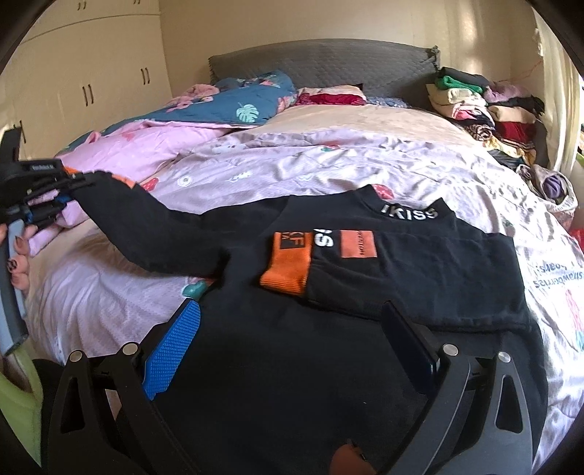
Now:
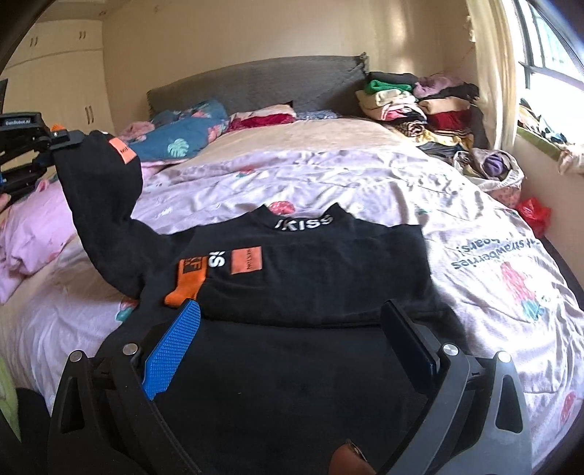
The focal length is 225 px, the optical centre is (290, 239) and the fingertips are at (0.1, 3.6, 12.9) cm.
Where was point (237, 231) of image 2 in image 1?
[341, 209]
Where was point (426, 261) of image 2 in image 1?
[520, 275]
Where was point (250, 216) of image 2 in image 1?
[355, 195]
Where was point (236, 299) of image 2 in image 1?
[352, 288]
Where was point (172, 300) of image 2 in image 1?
[271, 281]
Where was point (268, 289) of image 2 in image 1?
[386, 281]
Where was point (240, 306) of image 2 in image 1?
[358, 297]
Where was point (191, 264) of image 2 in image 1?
[290, 239]
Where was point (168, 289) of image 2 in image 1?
[259, 266]
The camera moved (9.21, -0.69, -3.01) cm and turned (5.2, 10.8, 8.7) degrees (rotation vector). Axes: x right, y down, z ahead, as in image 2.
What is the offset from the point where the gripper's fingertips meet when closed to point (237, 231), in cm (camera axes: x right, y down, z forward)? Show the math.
In image 1: (341, 209)
Lens distortion: small
Without the rotation = (341, 209) rotated by (-5.2, -10.8, -8.7) degrees = (294, 226)
Shift in x = 294 − 237 = 57 px
Pixels from centre = 294 − 290 = 4 px
Depth = (focal length × move right − pixels from centre × move ahead) ÷ shift = (225 × 9.21 − 4 × (-3.01)) ÷ 57 = (2072.25 − (-12.04)) ÷ 57 = 2084.29 ÷ 57 = 36.6 cm
Right of the camera = (x − centre x) × depth ÷ focal length = (237 − 290) × 36.6 ÷ 225 = -8.6 cm
Down from the camera = (y − centre y) × depth ÷ focal length = (231 − 239) × 36.6 ÷ 225 = -1.3 cm
From the fingertips = (right, down, depth) − fingertips = (-8.6, -1.3, 36.6) − (0.1, 3.6, 12.9) = (-8.7, -4.9, 23.7) cm
If I closed now, would that point be between the fingertips? no
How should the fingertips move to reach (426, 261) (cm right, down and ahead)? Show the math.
In image 1: (520, 275)
Lens distortion: too large to triangulate
Estimated depth ≈ 25.0 cm
Right of the camera ≈ 17.6 cm
Down from the camera ≈ 2.9 cm
From the fingertips = (right, down, depth) − fingertips = (17.6, 2.9, 25.0) − (0.1, 3.6, 12.9) = (17.5, -0.7, 12.1) cm
If I closed now, would that point be between the fingertips? no
